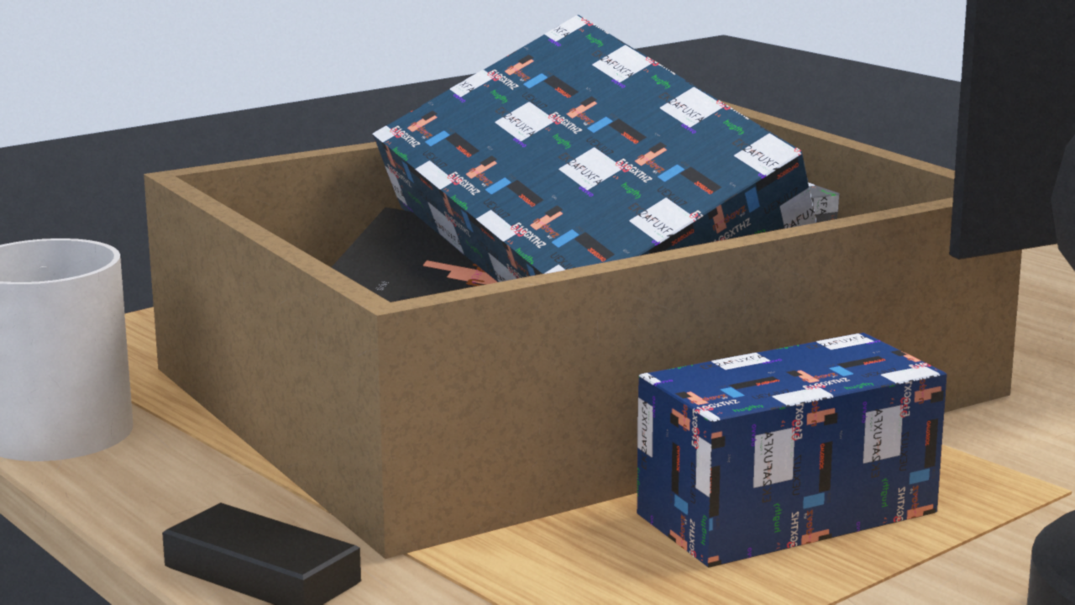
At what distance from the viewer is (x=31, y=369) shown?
971 millimetres

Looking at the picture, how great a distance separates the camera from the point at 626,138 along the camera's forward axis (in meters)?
1.032

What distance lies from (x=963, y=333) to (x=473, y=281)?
27.4 centimetres

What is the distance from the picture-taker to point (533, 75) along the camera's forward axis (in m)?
1.105

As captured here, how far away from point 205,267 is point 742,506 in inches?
13.21

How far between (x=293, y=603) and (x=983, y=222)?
1.295ft

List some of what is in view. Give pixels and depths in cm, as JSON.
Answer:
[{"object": "mug", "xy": [62, 349], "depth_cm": 97.1}]

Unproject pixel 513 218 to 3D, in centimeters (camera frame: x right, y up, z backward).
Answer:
(-1.3, 4.5, -100.3)

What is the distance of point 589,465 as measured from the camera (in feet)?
3.017

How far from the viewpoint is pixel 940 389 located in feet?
2.931

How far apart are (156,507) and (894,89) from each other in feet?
18.518

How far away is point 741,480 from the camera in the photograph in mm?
853

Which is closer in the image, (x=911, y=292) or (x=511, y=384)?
(x=511, y=384)

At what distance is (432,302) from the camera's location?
2.792 feet

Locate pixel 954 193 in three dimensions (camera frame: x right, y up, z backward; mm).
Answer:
(210, 55, -939)

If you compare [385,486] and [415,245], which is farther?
[415,245]

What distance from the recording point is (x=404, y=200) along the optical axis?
112.2 centimetres

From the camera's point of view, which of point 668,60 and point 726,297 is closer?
point 726,297
